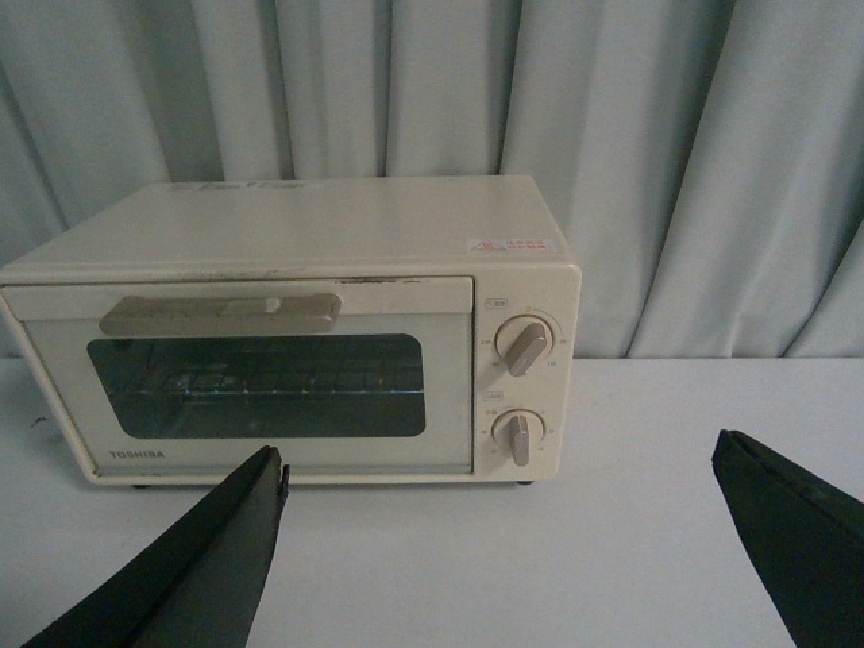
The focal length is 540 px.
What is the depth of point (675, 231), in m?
0.48
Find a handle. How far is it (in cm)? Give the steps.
Pixel: (139, 316)
Endpoints: (103, 318), (337, 313)
Size in pixels = sqrt((337 - 103)^2 + (318 - 313)^2) = 234 px
Actual size ≈ 12.9 cm
Depth = focal length * actual size / size in pixels = 540 * 12.9 / 234 = 29.8 cm
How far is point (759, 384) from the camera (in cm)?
53.0
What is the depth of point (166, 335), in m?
0.30
